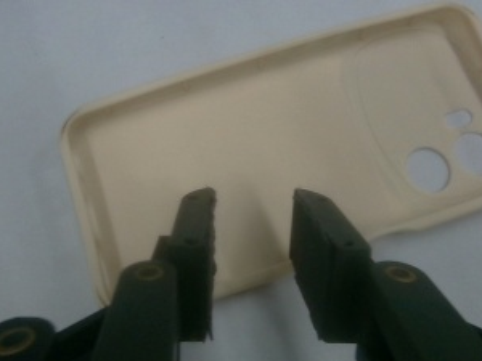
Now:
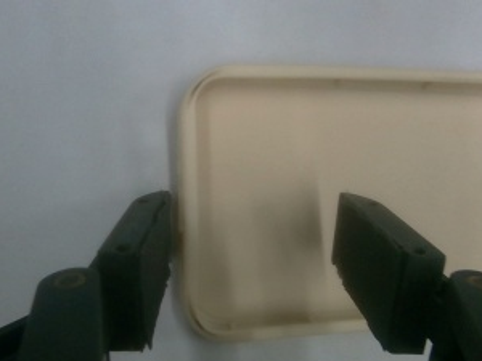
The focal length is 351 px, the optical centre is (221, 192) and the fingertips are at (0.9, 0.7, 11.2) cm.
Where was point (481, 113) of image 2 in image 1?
[318, 71]
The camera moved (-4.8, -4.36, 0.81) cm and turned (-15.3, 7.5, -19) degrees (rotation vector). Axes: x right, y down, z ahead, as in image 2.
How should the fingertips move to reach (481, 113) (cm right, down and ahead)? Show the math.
In image 1: (318, 71)
Lens distortion: small
Without the rotation = (318, 71) rotated by (15.3, -7.5, 19) degrees = (332, -2)
Parallax in x = 332 - 481 = -149 px
Pixels from centre = 332 - 221 = 111 px
Depth = (focal length * move right - pixels from centre * move ahead) / parallax = (351 * (-4.8) - 111 * 0.81) / (-149) = (-1684.8 - 89.91) / (-149) = -1774.71 / (-149) = 11.9 cm
Right of the camera = (x - centre x) * depth / focal length = (481 - 221) * 11.9 / 351 = 8.8 cm
Down from the camera = (y - centre y) * depth / focal length = (113 - 192) * 11.9 / 351 = -2.7 cm
Offset = (right, down, depth) - fingertips = (8.8, -2.7, 11.9) - (0.9, 0.7, 11.2) = (7.9, -3.4, 0.7) cm
Between the fingers? no
